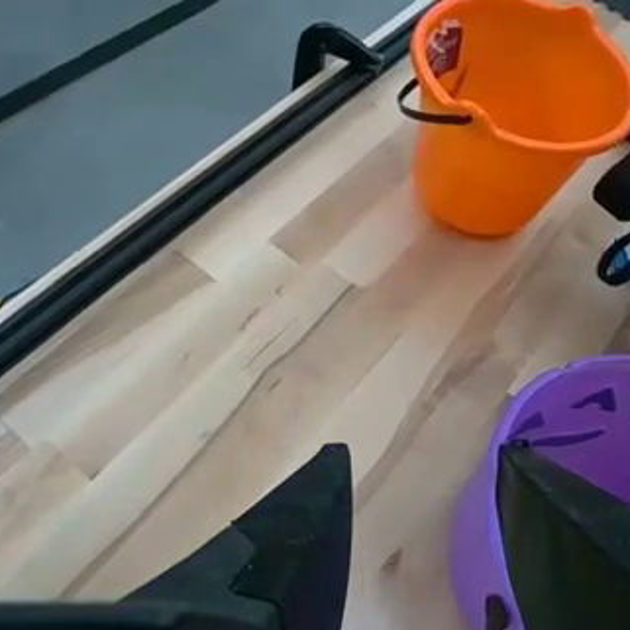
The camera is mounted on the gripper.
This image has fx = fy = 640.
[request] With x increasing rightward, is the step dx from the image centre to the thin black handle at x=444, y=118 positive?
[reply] yes
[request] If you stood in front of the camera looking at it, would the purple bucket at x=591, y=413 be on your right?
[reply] no
